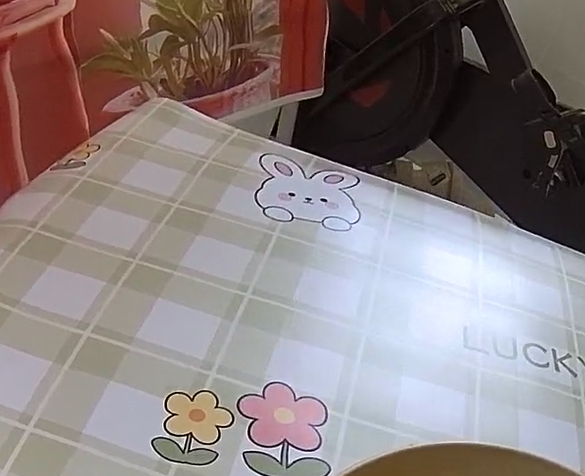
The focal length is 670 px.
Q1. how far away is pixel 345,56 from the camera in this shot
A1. 48.8 in

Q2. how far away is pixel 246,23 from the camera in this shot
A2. 41.5 in

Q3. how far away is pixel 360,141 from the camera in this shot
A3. 50.5 in

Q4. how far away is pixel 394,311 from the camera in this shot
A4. 14.5 in

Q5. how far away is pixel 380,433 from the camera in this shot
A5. 11.6 in

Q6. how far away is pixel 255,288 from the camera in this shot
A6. 14.1 in

